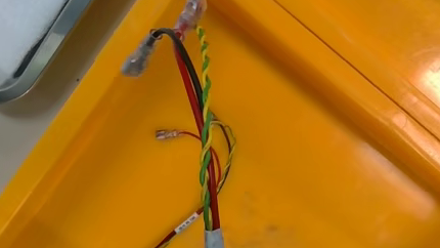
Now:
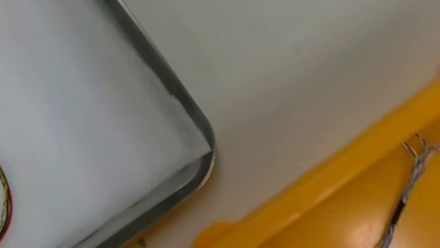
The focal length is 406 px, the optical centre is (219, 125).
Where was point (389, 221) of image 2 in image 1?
out of view
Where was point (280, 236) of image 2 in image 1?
out of view
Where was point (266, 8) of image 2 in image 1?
out of view
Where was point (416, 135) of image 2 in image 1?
out of view
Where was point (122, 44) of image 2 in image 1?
out of view
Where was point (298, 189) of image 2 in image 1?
out of view
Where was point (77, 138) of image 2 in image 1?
out of view
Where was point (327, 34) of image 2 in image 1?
out of view
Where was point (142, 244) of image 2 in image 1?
out of view
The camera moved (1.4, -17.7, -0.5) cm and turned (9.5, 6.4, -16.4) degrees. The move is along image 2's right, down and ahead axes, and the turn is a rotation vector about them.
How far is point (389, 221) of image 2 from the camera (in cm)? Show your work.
Match in image 1: out of view, so can't triangulate
Depth ≈ 32.4 cm
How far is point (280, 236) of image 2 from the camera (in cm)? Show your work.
Match in image 1: out of view, so can't triangulate
Depth ≈ 31.8 cm
